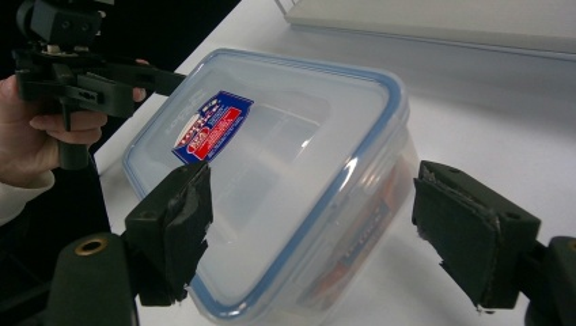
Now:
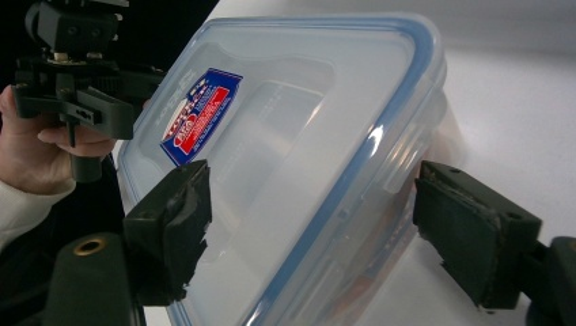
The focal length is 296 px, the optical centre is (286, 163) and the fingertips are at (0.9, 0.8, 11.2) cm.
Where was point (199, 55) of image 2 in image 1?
[208, 78]
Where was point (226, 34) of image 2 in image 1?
[234, 64]
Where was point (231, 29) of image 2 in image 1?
[239, 60]
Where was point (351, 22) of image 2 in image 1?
[343, 70]
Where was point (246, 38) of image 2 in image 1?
[255, 70]
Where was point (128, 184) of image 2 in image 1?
[133, 187]
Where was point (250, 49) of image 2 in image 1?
[259, 80]
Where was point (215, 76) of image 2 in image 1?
[227, 98]
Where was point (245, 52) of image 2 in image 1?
[253, 81]
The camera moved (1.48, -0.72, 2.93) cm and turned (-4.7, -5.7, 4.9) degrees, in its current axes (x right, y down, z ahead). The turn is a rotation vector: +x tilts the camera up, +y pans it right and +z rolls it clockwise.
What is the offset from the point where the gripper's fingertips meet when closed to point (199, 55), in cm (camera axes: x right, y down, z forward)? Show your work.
Same point in image 1: (208, 78)
Lens distortion: small
Corrected for the turn = (208, 78) rotated by (4.7, 5.7, -4.9) degrees = (229, 59)
Parallax in x = 229 − 199 = 30 px
Pixels from centre = 229 − 286 = -57 px
Depth = (focal length × move right − pixels from centre × move ahead) / parallax = (296 × 1.48 − (-57) × 2.93) / 30 = (438.08 − (-167.01)) / 30 = 605.09 / 30 = 20.2 cm
Right of the camera = (x − centre x) × depth / focal length = (199 − 286) × 20.2 / 296 = -5.9 cm
Down from the camera = (y − centre y) × depth / focal length = (55 − 163) × 20.2 / 296 = -7.4 cm
From the fingertips = (right, down, depth) − fingertips = (-5.9, -7.4, 20.2) − (0.9, 0.8, 11.2) = (-6.8, -8.2, 9.0) cm
Between the fingers? no
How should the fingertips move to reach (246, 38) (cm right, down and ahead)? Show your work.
Same point in image 1: (255, 70)
Lens distortion: small
Corrected for the turn = (255, 70) rotated by (4.7, 5.7, -4.9) degrees = (275, 45)
Parallax in x = 275 − 246 = 29 px
Pixels from centre = 275 − 286 = -11 px
Depth = (focal length × move right − pixels from centre × move ahead) / parallax = (296 × 1.48 − (-11) × 2.93) / 29 = (438.08 − (-32.23)) / 29 = 470.31 / 29 = 16.2 cm
Right of the camera = (x − centre x) × depth / focal length = (246 − 286) × 16.2 / 296 = -2.2 cm
Down from the camera = (y − centre y) × depth / focal length = (38 − 163) × 16.2 / 296 = -6.8 cm
From the fingertips = (right, down, depth) − fingertips = (-2.2, -6.8, 16.2) − (0.9, 0.8, 11.2) = (-3.1, -7.6, 5.0) cm
Between the fingers? no
